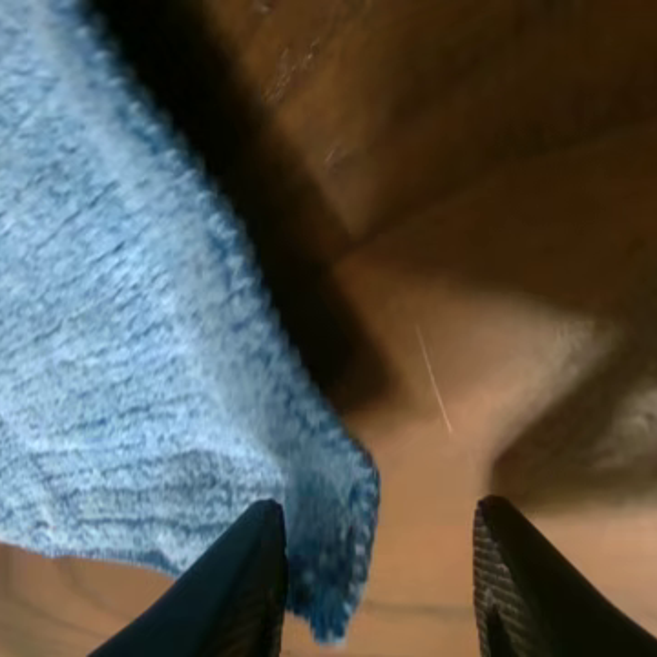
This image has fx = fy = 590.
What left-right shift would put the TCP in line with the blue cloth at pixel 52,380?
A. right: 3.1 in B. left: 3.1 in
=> B. left: 3.1 in
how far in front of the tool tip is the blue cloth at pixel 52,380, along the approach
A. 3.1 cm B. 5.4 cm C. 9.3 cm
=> B. 5.4 cm
